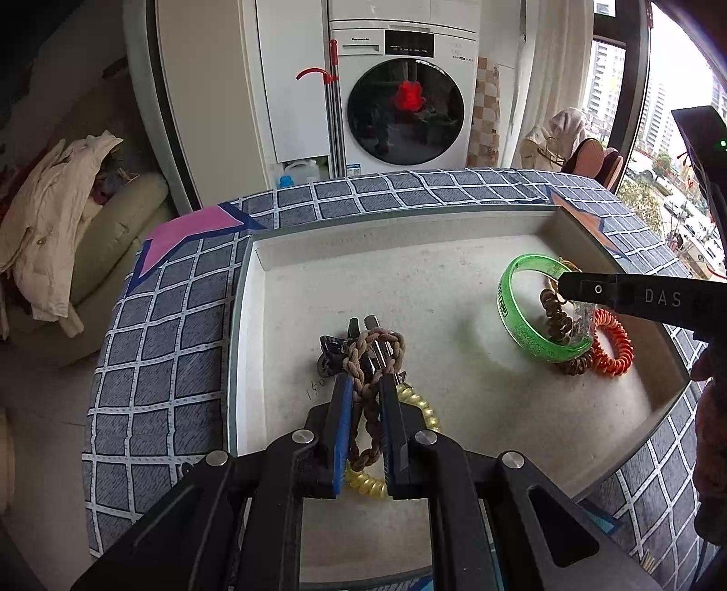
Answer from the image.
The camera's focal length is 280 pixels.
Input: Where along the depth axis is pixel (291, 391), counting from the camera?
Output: 14.9 centimeters
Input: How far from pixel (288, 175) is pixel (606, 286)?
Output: 119.6 centimeters
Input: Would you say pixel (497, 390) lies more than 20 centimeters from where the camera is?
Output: No
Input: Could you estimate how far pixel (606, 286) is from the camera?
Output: 11.6 centimeters
